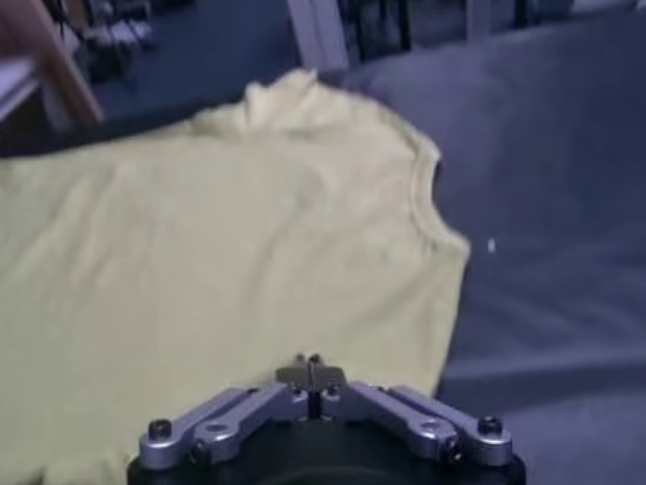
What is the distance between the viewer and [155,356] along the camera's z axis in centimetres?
34.5

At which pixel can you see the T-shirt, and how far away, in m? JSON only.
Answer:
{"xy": [175, 254], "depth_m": 0.431}

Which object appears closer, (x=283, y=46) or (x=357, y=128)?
(x=357, y=128)

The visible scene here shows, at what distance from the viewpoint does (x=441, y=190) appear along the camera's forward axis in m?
0.431

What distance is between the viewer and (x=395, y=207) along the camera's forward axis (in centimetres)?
42.1

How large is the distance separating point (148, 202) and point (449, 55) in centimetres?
39.9

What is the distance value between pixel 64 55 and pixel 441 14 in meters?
2.478

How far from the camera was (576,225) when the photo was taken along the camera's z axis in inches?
14.57

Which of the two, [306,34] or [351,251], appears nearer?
[351,251]

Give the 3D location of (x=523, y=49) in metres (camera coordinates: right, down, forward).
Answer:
(0.229, -0.221, 0.595)

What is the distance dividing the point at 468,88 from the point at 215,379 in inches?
16.20

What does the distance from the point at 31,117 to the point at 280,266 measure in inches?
47.37

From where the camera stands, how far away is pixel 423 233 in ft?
1.280

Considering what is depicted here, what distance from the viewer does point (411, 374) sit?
0.298m

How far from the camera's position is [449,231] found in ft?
1.280

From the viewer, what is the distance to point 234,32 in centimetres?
371.5

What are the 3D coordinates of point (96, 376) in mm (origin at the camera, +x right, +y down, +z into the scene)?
(-161, 95, 340)

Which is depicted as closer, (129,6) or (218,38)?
(218,38)
